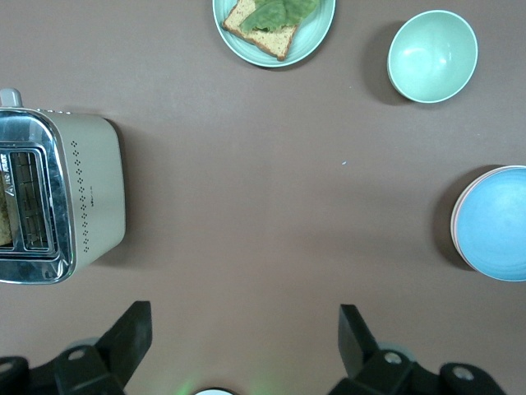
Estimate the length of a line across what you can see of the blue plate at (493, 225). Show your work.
Physical size ~ 18.8 cm
Edge pixels: (487, 172), (487, 276)
Apparent size = 276 - 172 = 104 px
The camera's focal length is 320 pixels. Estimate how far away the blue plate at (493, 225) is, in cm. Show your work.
Distance from the camera = focal length * physical size / apparent size = 320 * 18.8 / 104 = 57.8 cm
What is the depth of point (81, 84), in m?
0.57
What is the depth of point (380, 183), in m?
0.58
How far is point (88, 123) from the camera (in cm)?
50.9
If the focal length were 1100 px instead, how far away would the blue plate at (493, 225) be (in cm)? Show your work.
Distance from the camera = focal length * physical size / apparent size = 1100 * 18.8 / 104 = 198.8 cm
